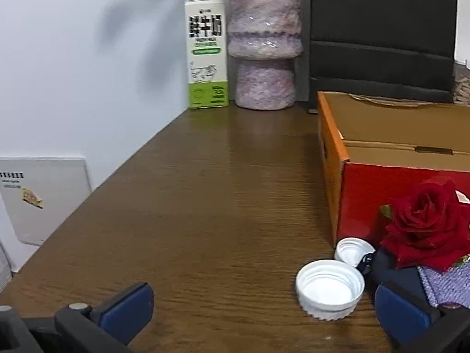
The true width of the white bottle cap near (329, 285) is 4 cm.
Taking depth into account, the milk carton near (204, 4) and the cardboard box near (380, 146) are 39 cm apart.
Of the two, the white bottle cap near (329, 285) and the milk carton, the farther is the milk carton.
